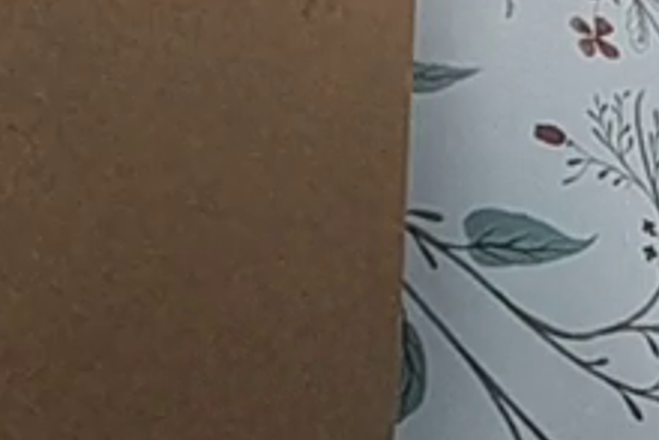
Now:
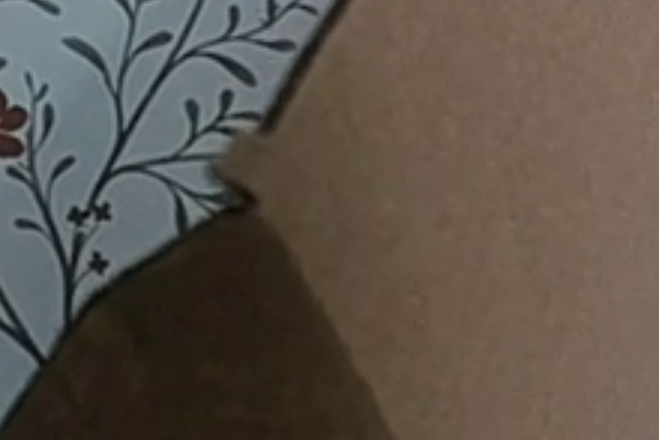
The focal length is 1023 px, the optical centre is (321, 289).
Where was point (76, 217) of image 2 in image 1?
out of view
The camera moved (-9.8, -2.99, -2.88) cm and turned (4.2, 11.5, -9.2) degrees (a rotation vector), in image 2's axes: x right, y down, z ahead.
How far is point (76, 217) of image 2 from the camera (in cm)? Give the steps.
Same point in image 1: out of view, so can't triangulate
Estimated depth ~ 19.6 cm
